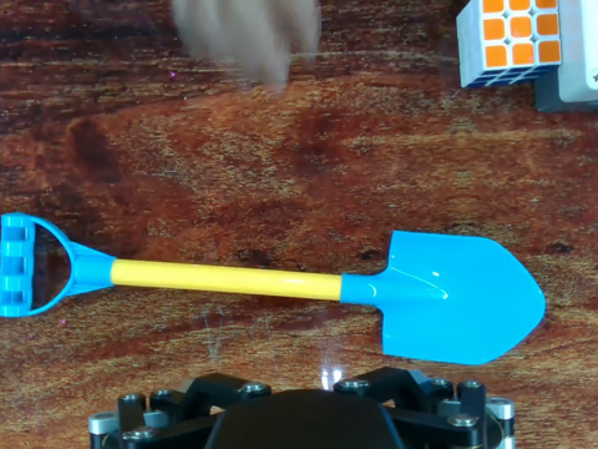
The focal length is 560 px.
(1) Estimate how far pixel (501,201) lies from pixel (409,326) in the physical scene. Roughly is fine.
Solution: 0.12 meters
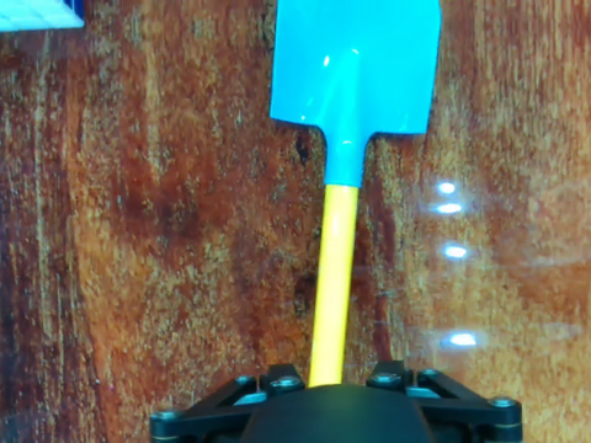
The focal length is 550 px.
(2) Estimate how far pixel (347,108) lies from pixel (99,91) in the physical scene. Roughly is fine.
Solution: 0.15 meters
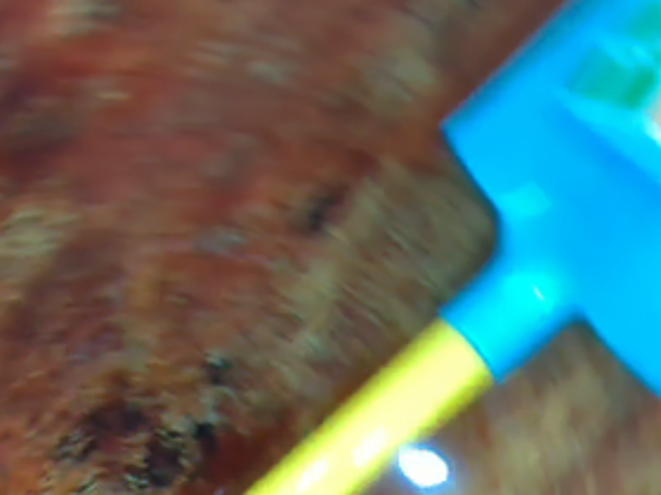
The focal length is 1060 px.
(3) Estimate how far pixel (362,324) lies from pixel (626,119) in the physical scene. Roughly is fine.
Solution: 0.10 meters
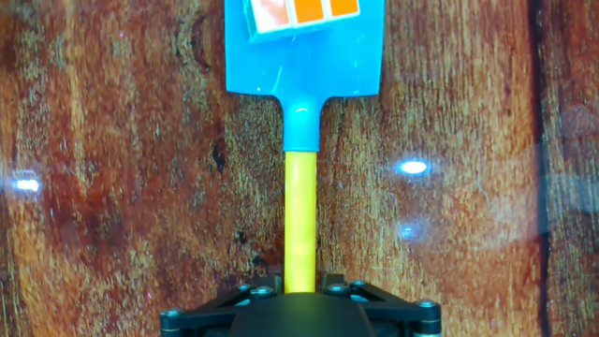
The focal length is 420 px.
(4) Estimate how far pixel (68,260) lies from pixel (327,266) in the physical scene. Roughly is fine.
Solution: 0.17 meters
